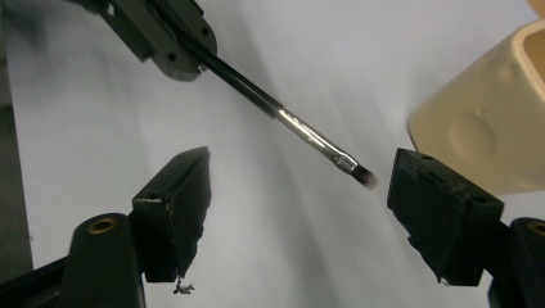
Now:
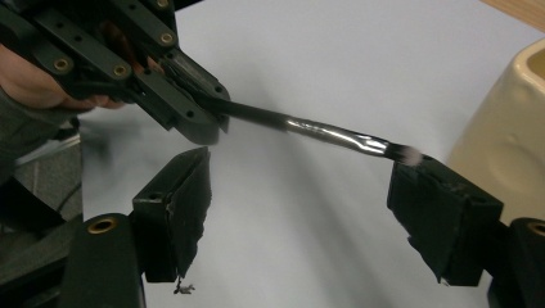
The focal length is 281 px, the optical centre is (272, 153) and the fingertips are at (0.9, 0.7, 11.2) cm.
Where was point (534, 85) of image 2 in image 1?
[521, 65]
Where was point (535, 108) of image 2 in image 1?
[514, 87]
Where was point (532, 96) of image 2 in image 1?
[516, 75]
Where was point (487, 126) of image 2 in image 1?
[462, 95]
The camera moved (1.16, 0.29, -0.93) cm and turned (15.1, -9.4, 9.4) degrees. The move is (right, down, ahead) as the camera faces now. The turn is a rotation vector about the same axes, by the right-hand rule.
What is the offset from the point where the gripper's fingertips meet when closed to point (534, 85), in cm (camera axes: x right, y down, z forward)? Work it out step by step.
In image 1: (521, 65)
Lens distortion: small
Without the rotation = (521, 65) rotated by (-15.1, 9.4, -9.4) degrees = (580, 87)
Shift in x = 580 - 534 = 46 px
Pixels from centre = 580 - 272 = 308 px
Depth = (focal length · move right - pixels from centre · move ahead) / shift = (281 · 1.16 - 308 · (-0.93)) / 46 = (325.96 - (-286.44)) / 46 = 612.4 / 46 = 13.3 cm
Right of the camera = (x - centre x) · depth / focal length = (534 - 272) · 13.3 / 281 = 12.4 cm
Down from the camera = (y - centre y) · depth / focal length = (85 - 153) · 13.3 / 281 = -3.2 cm
Offset = (right, down, depth) - fingertips = (12.4, -3.2, 13.3) - (0.9, 0.7, 11.2) = (11.5, -3.9, 2.1) cm
Between the fingers? no
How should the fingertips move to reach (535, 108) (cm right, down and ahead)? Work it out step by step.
In image 1: (514, 87)
Lens distortion: small
Without the rotation = (514, 87) rotated by (-15.1, 9.4, -9.4) degrees = (582, 110)
Shift in x = 582 - 535 = 47 px
Pixels from centre = 582 - 272 = 310 px
Depth = (focal length · move right - pixels from centre · move ahead) / shift = (281 · 1.16 - 310 · (-0.93)) / 47 = (325.96 - (-288.3)) / 47 = 614.26 / 47 = 13.1 cm
Right of the camera = (x - centre x) · depth / focal length = (535 - 272) · 13.1 / 281 = 12.3 cm
Down from the camera = (y - centre y) · depth / focal length = (108 - 153) · 13.1 / 281 = -2.1 cm
Offset = (right, down, depth) - fingertips = (12.3, -2.1, 13.1) - (0.9, 0.7, 11.2) = (11.4, -2.8, 1.9) cm
Between the fingers? no
